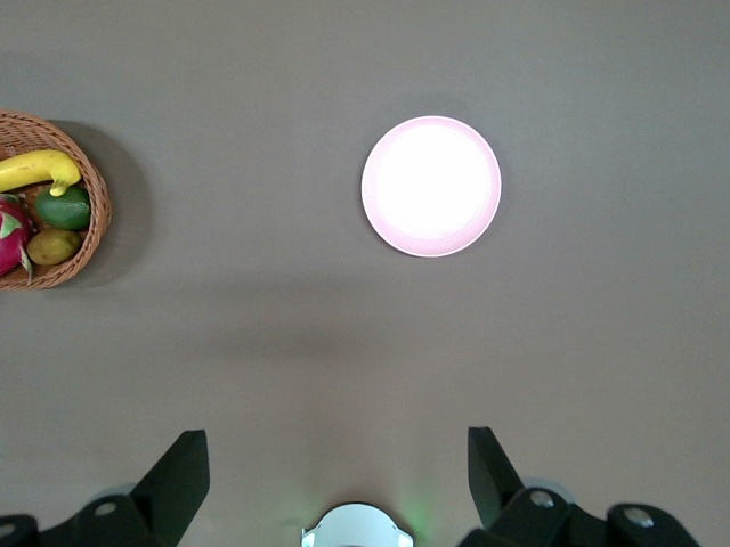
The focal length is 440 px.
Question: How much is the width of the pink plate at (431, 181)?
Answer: Measured across, the pink plate at (431, 181) comes to 19.7 centimetres.

